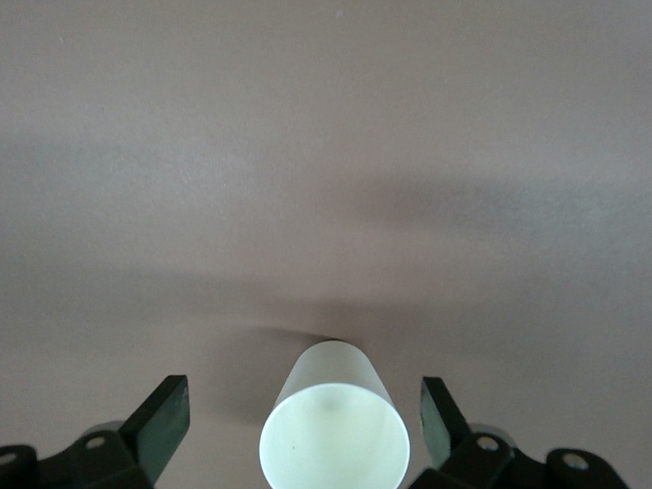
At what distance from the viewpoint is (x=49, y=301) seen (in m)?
0.276

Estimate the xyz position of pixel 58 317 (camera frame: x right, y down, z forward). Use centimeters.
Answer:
(-19.2, 4.9, 27.8)

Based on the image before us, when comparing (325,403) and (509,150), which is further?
(325,403)

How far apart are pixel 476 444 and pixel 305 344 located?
185 mm

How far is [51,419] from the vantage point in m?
0.290

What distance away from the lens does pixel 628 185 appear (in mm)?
262

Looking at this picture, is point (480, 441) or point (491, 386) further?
point (491, 386)

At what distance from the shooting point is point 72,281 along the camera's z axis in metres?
0.273

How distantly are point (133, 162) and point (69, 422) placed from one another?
19.9 centimetres

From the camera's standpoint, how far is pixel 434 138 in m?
0.257

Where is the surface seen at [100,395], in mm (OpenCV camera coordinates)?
(-168, 108, 287)

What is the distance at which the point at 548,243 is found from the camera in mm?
268

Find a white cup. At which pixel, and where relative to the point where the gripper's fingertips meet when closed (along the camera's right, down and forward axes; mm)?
(333,429), offset (13, 61, 104)

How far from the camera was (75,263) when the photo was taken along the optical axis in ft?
0.891

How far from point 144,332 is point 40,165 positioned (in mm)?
132

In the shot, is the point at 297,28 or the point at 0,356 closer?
the point at 297,28

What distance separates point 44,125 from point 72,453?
238mm

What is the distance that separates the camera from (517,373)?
0.928 ft
